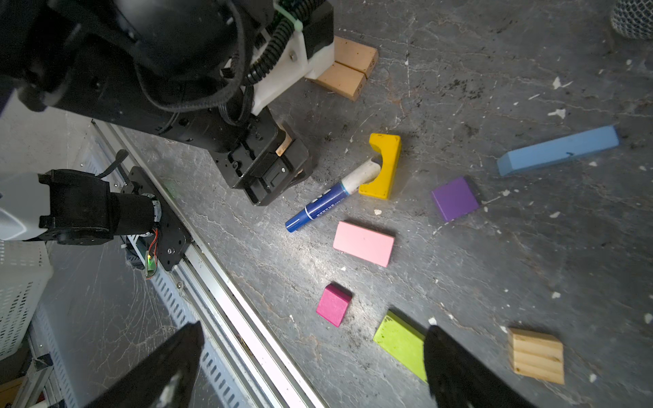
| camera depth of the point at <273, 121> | 18.1 cm. |
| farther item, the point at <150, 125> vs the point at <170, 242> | The point at <170, 242>. |
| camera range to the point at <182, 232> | 36.5 cm. |
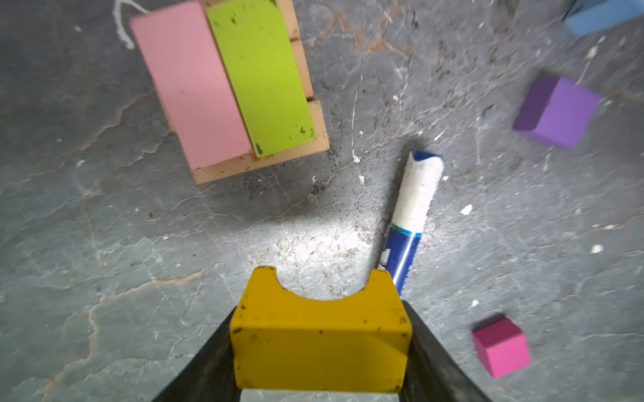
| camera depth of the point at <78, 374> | 15.9 cm. |
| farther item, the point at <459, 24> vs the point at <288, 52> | The point at <459, 24>. |
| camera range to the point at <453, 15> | 12.6 cm. |
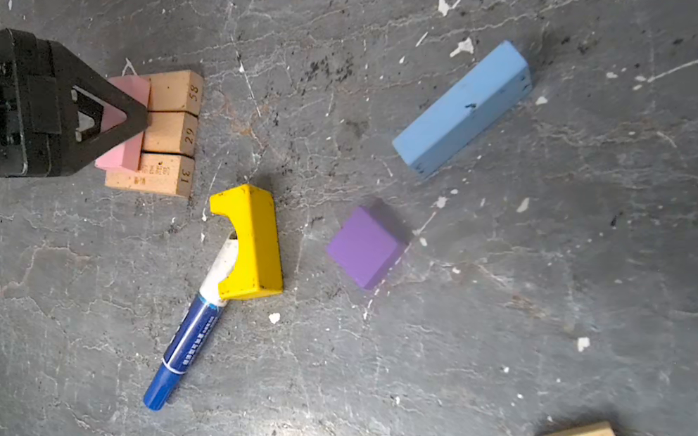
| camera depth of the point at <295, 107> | 29.1 cm. |
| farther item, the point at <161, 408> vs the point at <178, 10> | The point at <178, 10>. |
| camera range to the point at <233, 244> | 27.2 cm. |
